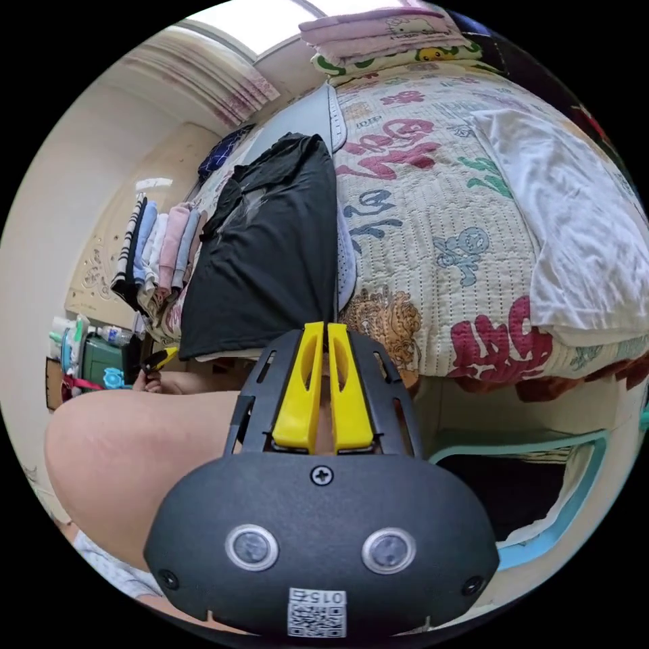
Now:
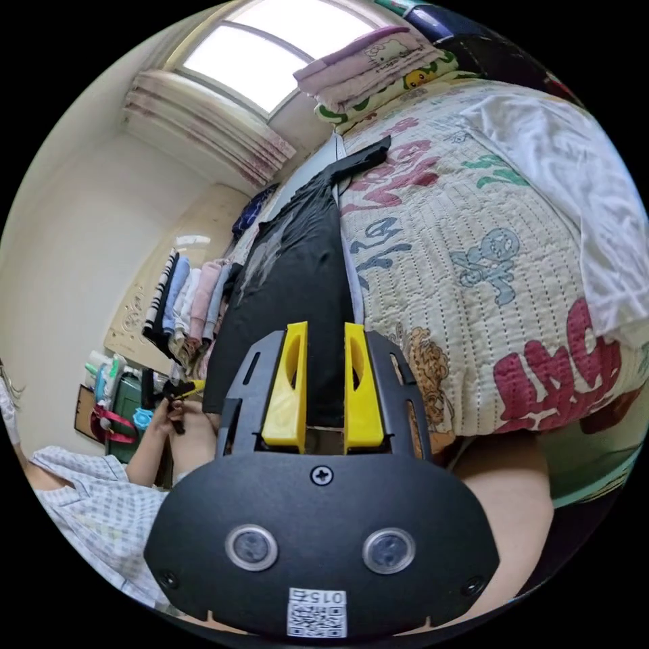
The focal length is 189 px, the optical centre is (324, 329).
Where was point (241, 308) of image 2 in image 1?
[219, 252]
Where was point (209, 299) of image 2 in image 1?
[178, 245]
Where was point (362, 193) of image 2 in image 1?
[357, 158]
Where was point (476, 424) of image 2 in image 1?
[435, 366]
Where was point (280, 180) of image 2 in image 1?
[256, 121]
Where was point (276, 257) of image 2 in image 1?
[262, 203]
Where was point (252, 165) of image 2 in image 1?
[228, 105]
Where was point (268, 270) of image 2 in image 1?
[252, 214]
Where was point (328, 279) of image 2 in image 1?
[322, 238]
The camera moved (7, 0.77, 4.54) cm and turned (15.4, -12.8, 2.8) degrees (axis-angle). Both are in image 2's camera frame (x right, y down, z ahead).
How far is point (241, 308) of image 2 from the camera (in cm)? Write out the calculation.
Same point in image 1: (219, 252)
Lens distortion: too large to triangulate
Depth by eye ≈ 68.3 cm
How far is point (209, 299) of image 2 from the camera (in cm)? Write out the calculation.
Same point in image 1: (178, 245)
Lens distortion: too large to triangulate
Depth by eye ≈ 95.7 cm
